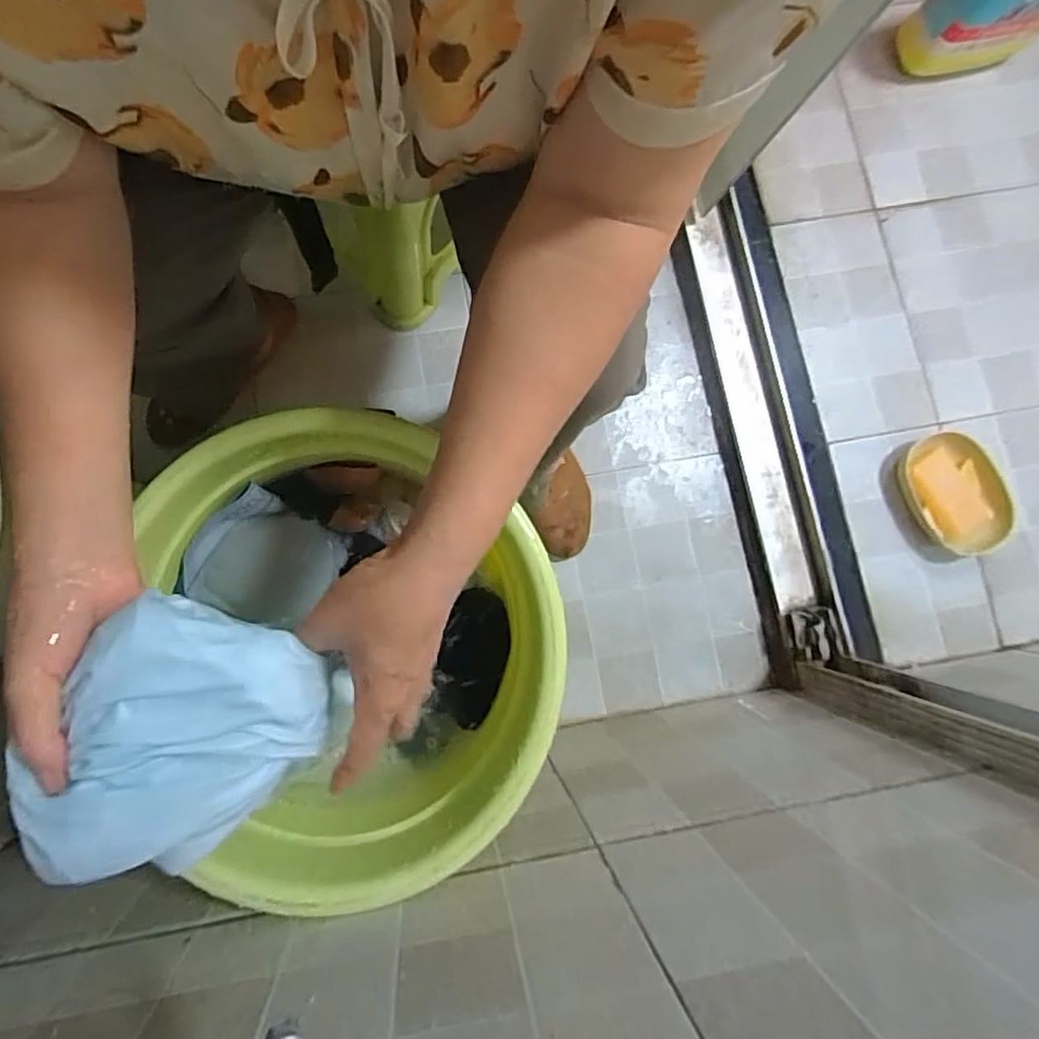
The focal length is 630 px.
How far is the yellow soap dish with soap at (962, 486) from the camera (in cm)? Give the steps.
Edge pixels: (922, 437), (989, 552)
Actual size ≈ 16.4 cm
Size in the image = √((989 − 922)² + (552 − 437)²) = 133 px
Depth = focal length × actual size ÷ size in the image = 630 × 16.4 ÷ 133 = 77.7 cm
